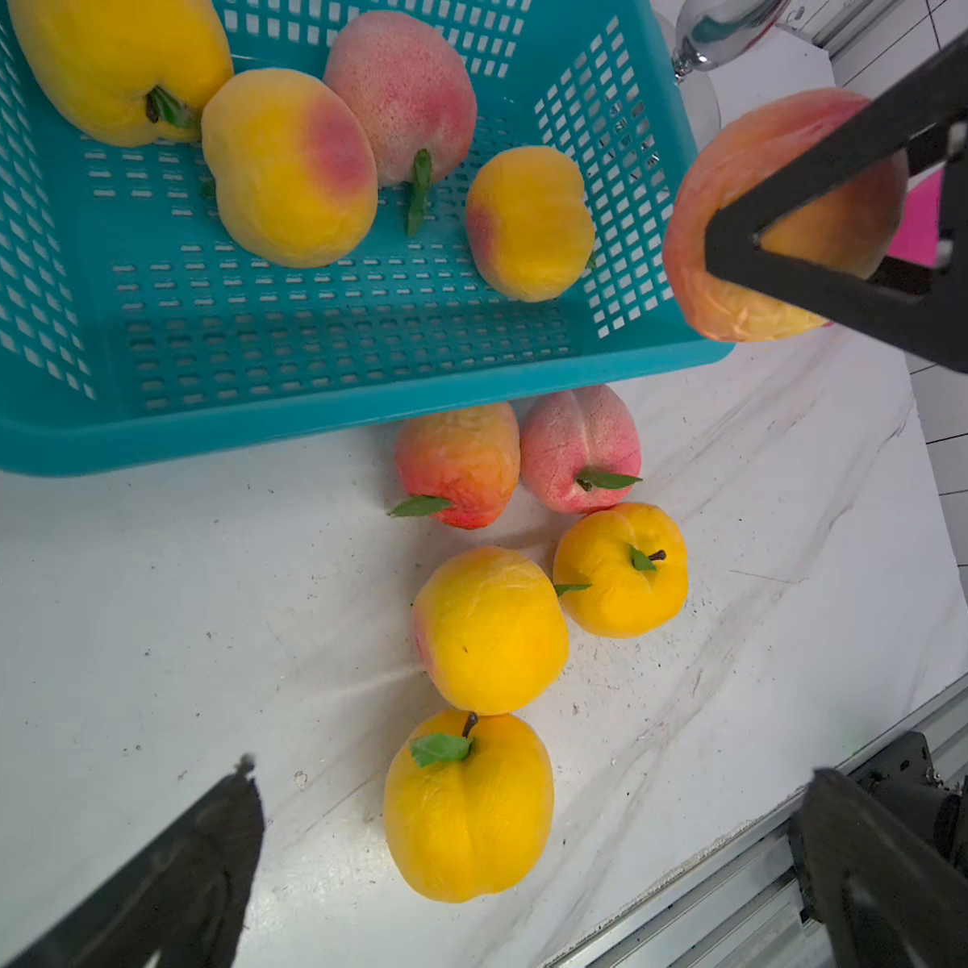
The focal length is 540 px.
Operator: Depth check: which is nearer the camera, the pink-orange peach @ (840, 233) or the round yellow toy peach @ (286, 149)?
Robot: The pink-orange peach
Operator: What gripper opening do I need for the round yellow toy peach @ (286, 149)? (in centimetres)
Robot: 7.1 centimetres
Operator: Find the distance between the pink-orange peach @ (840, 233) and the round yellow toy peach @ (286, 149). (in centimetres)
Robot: 21.7 centimetres
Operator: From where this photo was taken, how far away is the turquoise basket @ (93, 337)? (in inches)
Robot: 9.6 inches
